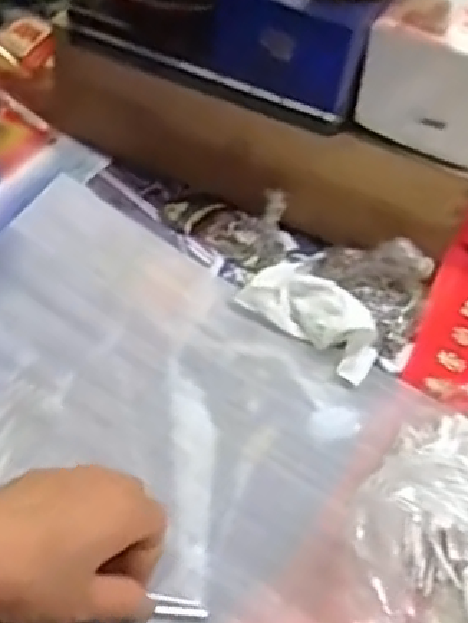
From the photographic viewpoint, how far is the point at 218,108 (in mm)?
607

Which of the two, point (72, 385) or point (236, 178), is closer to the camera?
point (72, 385)

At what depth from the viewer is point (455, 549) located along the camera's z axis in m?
0.444

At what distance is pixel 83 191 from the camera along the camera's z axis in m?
0.610

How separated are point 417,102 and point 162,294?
0.211 metres

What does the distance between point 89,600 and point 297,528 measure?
0.455 ft

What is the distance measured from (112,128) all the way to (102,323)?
0.689 ft

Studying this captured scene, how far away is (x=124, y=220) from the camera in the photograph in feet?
1.989

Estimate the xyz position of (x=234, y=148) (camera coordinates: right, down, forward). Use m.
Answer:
(0.000, -0.124, 0.623)

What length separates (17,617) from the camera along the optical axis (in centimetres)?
33.4

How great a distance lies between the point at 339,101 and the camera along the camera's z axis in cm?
52.5

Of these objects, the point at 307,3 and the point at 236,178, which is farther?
the point at 236,178

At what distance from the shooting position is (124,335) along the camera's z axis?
0.545 m

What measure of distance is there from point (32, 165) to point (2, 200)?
54 mm

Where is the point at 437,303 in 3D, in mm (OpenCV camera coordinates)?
(149, -6, 611)

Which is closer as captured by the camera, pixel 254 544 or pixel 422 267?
pixel 254 544

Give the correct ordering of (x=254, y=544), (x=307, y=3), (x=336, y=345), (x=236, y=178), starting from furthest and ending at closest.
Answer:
(x=236, y=178), (x=336, y=345), (x=307, y=3), (x=254, y=544)

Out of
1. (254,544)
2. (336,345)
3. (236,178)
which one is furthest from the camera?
(236,178)

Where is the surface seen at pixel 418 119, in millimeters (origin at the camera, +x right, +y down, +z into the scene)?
(120, -125, 542)

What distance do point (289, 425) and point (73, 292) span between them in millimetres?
172

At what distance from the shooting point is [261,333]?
560mm

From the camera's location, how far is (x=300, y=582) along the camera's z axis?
0.438 meters

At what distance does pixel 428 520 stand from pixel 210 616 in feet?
0.414
